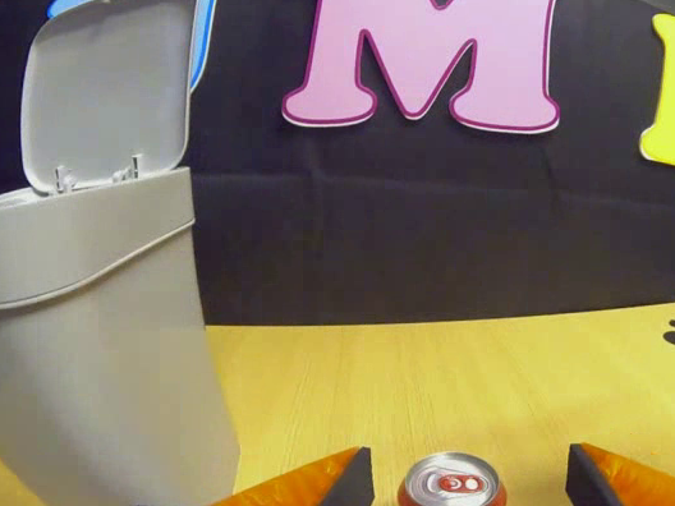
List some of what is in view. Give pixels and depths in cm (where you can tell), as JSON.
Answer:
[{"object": "wooden table", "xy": [543, 389], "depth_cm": 41.6}, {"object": "grey bin", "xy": [70, 337]}]

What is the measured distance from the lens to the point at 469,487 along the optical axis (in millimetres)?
180

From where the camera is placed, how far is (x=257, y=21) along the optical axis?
45.9 cm

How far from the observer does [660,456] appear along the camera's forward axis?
0.260 m

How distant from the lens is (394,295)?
1.977 ft

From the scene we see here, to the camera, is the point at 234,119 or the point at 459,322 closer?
the point at 234,119

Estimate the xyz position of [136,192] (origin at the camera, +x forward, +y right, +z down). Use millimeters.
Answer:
(213, -118, -39)

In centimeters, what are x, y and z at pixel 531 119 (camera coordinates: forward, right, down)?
(47.2, 24.4, -20.7)

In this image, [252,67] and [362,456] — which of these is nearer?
[362,456]

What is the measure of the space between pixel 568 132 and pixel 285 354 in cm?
52.3

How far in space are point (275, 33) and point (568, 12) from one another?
396mm

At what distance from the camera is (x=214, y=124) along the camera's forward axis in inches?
20.25

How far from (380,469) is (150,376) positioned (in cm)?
23.0

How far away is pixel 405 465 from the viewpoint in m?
0.329

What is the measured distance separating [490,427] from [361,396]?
152mm

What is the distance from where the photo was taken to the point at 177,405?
250 millimetres

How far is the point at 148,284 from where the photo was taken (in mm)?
232

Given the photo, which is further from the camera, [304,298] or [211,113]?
[304,298]
